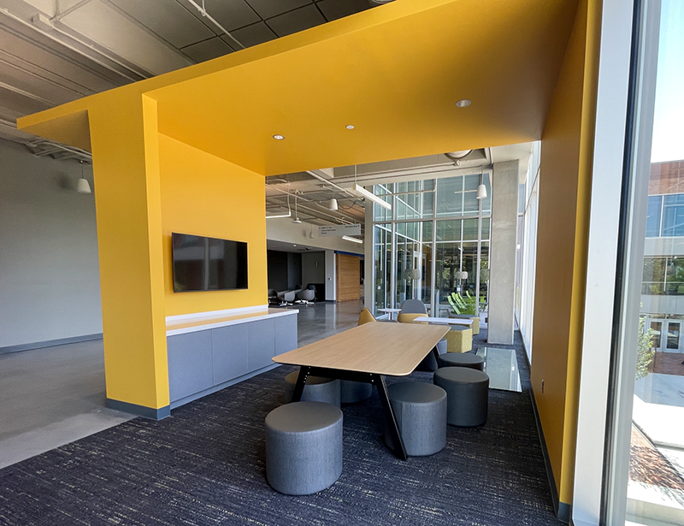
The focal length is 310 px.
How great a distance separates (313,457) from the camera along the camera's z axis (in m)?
1.99

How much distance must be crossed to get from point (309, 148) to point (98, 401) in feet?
13.2

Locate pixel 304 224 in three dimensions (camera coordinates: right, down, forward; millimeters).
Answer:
(-1721, -1781, 14398)

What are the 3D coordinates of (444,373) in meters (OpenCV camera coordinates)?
(1.01, 1.09, 3.08)

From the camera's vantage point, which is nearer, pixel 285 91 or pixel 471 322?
pixel 285 91

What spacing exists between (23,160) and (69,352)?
3775mm

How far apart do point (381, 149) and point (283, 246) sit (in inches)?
447

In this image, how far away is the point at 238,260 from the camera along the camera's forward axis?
16.1 ft

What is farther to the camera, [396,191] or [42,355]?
[396,191]

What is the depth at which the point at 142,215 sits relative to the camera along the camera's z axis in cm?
311

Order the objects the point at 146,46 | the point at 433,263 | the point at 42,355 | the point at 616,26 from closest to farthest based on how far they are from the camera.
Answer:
the point at 616,26 → the point at 146,46 → the point at 42,355 → the point at 433,263

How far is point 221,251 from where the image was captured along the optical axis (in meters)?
4.60

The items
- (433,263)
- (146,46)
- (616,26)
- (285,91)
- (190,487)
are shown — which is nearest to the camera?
(616,26)

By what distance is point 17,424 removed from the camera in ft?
10.1

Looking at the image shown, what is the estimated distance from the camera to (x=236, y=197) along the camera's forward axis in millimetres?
5027

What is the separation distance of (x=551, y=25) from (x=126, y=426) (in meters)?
4.74

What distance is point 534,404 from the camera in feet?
10.9

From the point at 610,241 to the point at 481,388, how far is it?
5.73 feet

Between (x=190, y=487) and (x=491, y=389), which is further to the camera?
(x=491, y=389)

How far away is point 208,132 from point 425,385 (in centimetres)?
367

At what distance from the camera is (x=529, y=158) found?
21.1ft

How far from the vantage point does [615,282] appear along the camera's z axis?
66.7 inches

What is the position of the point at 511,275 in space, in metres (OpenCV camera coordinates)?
(3.53, 0.27, 6.48)
